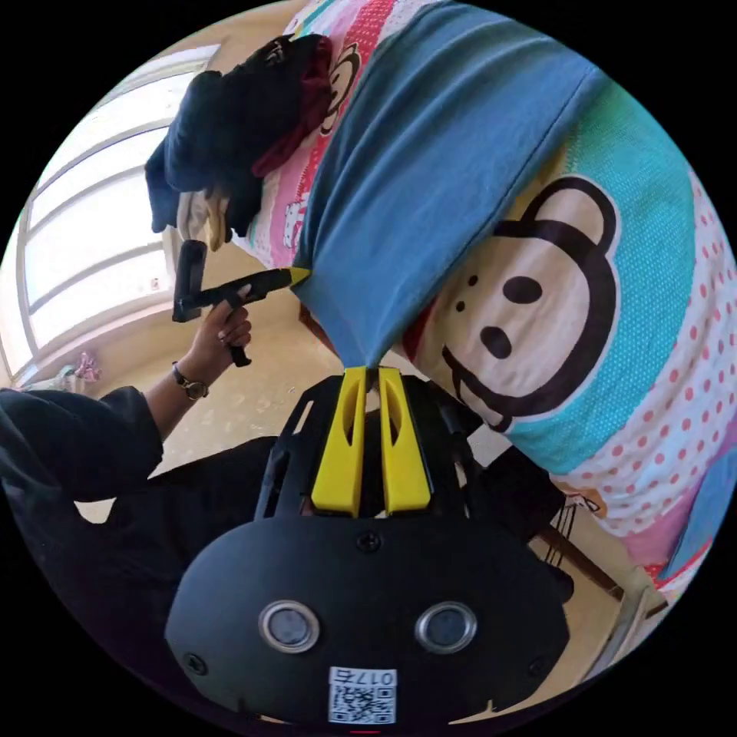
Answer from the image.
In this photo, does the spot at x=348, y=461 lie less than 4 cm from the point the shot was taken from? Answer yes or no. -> no
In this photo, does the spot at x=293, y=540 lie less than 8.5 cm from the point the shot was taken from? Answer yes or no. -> yes
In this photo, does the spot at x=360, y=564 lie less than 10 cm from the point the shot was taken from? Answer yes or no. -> yes
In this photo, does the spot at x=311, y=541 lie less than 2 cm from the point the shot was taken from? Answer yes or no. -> no
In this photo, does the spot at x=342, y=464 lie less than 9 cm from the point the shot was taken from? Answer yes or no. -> yes
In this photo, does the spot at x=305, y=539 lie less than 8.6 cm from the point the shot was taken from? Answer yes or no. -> yes
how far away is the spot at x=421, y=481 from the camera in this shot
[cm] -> Measured from the camera, the spot at x=421, y=481 is 6.5 cm away.
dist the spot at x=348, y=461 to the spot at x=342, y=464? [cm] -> Measured in 3D, the distance from the spot at x=348, y=461 to the spot at x=342, y=464 is 0.2 cm.
